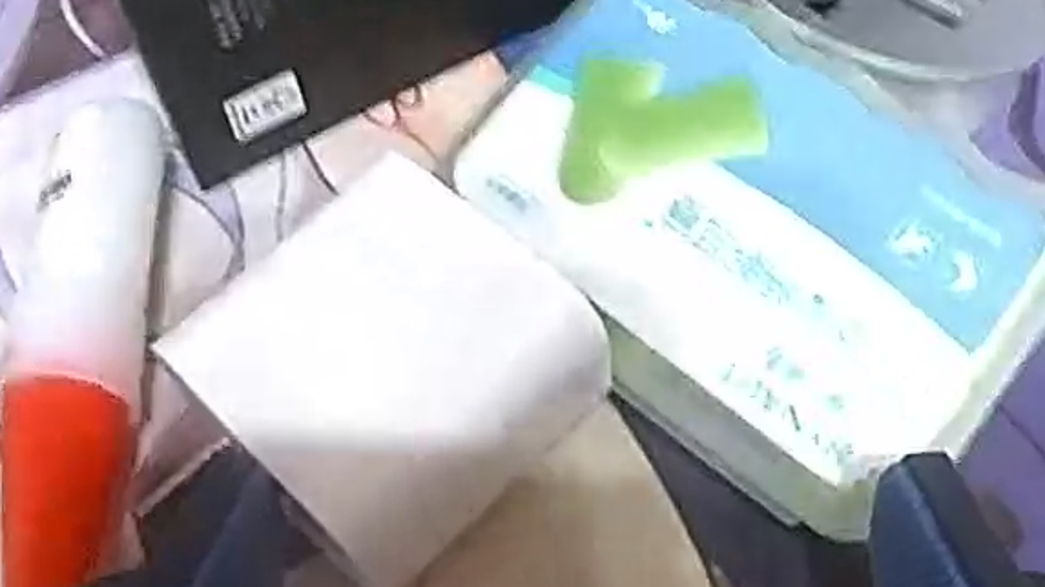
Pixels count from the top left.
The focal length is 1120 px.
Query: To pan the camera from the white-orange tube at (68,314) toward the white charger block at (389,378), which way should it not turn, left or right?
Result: left
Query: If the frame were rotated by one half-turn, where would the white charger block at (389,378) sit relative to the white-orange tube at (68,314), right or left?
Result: left
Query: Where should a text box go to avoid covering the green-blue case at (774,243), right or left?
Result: left
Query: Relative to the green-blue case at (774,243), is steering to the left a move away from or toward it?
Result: away from
